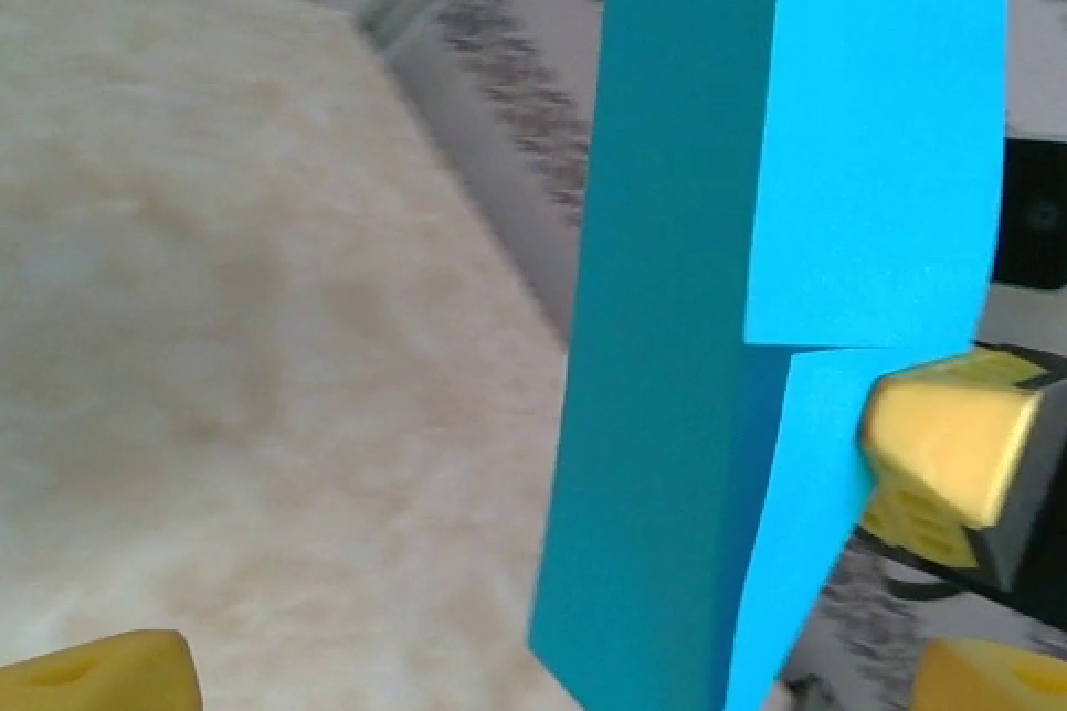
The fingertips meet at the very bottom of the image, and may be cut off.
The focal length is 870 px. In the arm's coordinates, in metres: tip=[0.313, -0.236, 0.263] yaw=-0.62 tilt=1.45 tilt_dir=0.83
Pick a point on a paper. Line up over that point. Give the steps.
Paper: pixel (789, 235)
Where the gripper would land: below the picture
Gap right in the picture ≈ 0.028 m
Gap up in the picture ≈ 0.095 m
Picture right, in the arm's axes = (cos(yaw), sin(yaw)) = (cos(-0.62), sin(-0.62)) = (0.814, -0.581)
Picture up, in the arm's axes = (-sin(yaw), cos(yaw)) = (0.581, 0.814)
Move = gap right × picture right + gap up × picture up = 0.028 × (0.814, -0.581) + 0.095 × (0.581, 0.814) = (0.078, 0.061) m
Target = tip + move = (0.313, -0.236) + (0.078, 0.061) = (0.391, -0.175) m
Length of the move = √(0.078² + 0.061²) = 0.099 m
Already lined up (within 0.02 m)? 0.099 ≥ 0.02, so no
